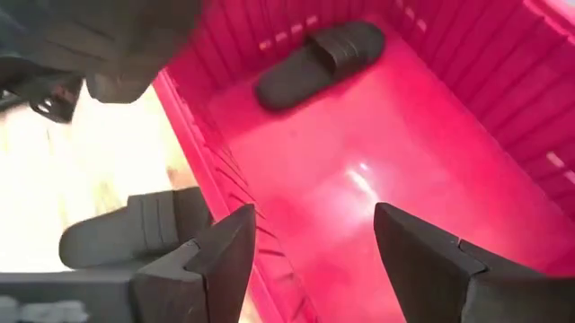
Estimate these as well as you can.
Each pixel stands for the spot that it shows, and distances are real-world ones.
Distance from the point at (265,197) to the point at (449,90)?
approx. 37.4 cm
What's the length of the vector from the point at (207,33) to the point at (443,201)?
approx. 44.8 cm
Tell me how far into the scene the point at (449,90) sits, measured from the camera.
approx. 51.2 cm
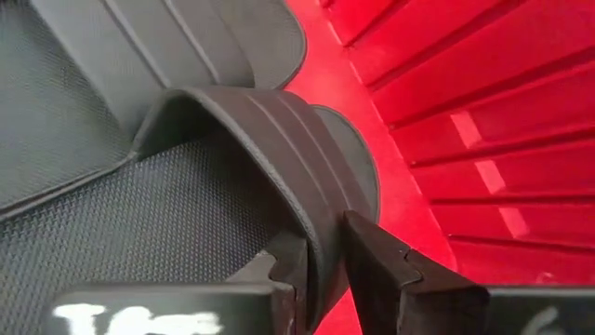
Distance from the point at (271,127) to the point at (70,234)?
approx. 9.8 cm
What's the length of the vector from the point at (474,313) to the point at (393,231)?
approx. 18.2 cm
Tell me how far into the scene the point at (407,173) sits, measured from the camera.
approx. 22.1 cm
